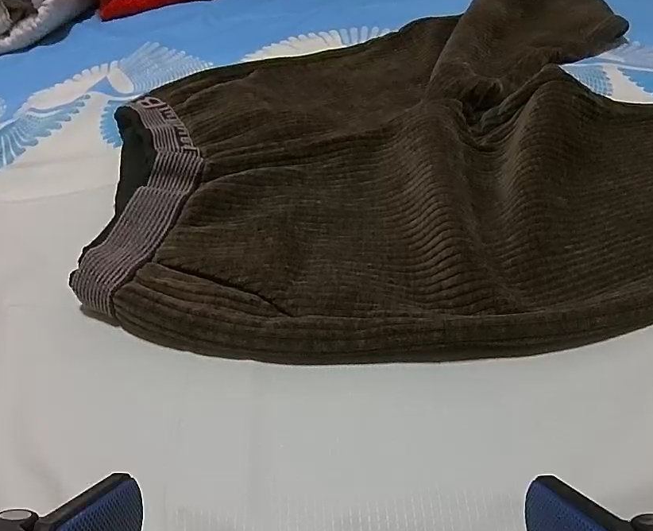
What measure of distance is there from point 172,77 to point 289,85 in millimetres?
173

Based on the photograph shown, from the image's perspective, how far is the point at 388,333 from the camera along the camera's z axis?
0.315 meters

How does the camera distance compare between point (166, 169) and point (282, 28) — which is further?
point (282, 28)

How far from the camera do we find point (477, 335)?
31.1 cm

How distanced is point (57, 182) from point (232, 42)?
1.150ft

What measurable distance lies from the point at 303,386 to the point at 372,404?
3.8 cm

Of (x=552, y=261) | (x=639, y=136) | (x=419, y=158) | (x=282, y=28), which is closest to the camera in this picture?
(x=552, y=261)

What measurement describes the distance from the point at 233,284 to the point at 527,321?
174 millimetres

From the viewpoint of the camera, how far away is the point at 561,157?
0.429m

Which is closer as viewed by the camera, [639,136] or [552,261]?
[552,261]

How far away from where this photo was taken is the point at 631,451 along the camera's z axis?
0.253 m

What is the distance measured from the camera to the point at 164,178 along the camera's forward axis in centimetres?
44.9

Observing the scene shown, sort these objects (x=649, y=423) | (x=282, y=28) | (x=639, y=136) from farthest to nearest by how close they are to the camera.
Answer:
(x=282, y=28)
(x=639, y=136)
(x=649, y=423)

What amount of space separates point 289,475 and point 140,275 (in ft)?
0.561

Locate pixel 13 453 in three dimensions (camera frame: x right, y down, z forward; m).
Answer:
(-0.178, 0.101, 0.285)

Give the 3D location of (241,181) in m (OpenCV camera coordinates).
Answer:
(-0.064, -0.064, 0.440)

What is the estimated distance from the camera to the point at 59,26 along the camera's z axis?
94.8cm

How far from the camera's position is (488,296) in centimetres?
33.6

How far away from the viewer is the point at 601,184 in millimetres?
422

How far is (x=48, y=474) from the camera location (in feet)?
0.897

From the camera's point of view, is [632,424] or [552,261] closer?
[632,424]

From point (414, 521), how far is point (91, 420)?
0.182 m

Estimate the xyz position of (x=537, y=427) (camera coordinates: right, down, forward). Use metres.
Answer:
(0.105, 0.079, 0.271)
